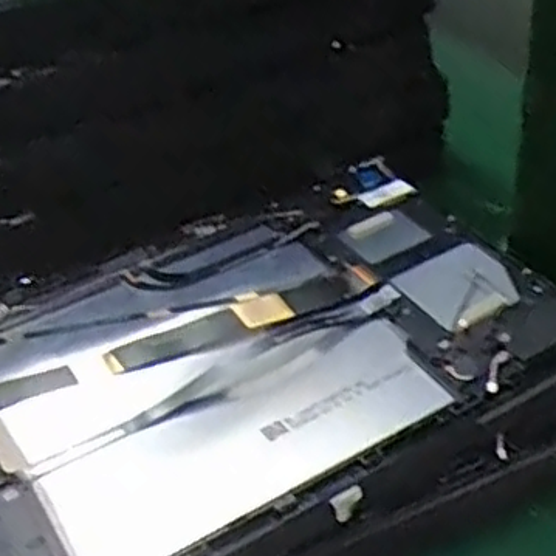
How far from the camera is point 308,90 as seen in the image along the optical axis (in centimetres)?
44.0

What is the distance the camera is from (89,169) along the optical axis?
0.421 meters

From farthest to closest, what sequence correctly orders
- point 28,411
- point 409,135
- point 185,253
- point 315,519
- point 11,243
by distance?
point 409,135, point 11,243, point 185,253, point 28,411, point 315,519

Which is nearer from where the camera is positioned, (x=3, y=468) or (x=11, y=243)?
(x=3, y=468)

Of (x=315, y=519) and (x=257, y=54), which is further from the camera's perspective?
(x=257, y=54)

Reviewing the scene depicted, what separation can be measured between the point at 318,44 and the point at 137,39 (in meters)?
0.082

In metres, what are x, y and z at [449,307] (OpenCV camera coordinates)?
(0.063, 0.011, 0.338)

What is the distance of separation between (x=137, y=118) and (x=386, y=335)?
16.8cm

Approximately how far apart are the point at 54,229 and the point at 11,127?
2.18 inches

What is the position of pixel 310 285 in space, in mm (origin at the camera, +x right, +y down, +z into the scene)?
(13, 3, 361)

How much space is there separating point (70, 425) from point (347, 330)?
103 mm

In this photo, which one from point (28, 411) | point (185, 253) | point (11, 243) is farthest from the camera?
point (11, 243)

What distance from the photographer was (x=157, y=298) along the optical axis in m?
0.365

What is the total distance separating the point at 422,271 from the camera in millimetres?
360

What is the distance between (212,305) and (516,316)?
11.5cm

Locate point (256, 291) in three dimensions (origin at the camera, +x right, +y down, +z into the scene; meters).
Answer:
(-0.008, 0.005, 0.363)

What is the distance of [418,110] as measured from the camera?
0.480 metres

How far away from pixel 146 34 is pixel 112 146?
0.052 m

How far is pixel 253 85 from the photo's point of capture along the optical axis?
44.0 centimetres

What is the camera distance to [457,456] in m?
0.298

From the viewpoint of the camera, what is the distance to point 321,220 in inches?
15.29

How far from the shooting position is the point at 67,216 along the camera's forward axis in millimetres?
431

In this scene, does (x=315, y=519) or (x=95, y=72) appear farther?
(x=95, y=72)
